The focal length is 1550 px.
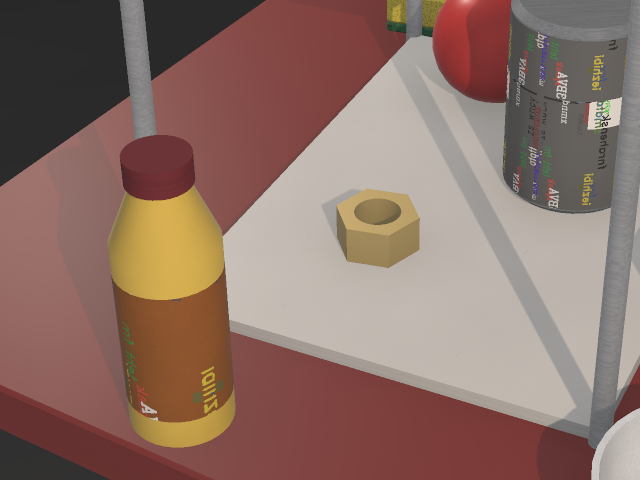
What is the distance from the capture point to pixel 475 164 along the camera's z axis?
86.8cm

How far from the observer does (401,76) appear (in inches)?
37.48

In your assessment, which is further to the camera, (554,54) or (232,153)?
(232,153)

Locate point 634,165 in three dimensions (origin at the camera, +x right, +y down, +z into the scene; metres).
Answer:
(0.122, -0.029, 0.602)

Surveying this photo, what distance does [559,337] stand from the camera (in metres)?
0.741

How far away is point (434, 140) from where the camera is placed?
0.890 m

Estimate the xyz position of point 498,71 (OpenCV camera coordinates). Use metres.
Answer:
(0.101, -0.096, 0.882)

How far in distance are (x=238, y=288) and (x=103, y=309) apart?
69 mm

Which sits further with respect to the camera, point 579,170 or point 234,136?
point 234,136

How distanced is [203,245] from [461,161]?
0.864ft

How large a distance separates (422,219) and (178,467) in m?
0.213

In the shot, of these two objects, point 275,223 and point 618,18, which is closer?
point 618,18

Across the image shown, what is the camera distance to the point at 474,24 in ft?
2.885

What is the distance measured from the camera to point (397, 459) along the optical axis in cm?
68.6

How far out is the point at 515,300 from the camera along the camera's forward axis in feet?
2.512

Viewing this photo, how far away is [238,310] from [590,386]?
0.576ft

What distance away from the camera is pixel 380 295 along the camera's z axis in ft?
2.532

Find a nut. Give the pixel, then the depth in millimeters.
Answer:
(378, 228), 784 millimeters
